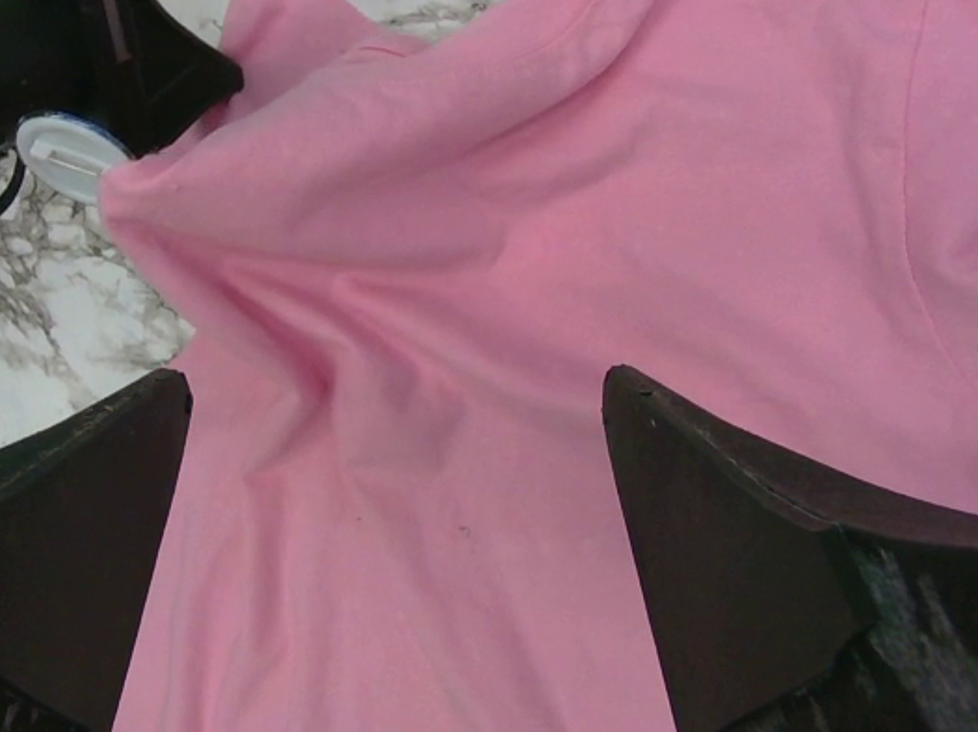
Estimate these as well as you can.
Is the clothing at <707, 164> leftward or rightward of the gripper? Hmm, right.
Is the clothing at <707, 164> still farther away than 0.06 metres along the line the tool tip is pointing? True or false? true
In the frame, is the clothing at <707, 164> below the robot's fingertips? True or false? False.
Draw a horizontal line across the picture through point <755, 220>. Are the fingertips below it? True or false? True.
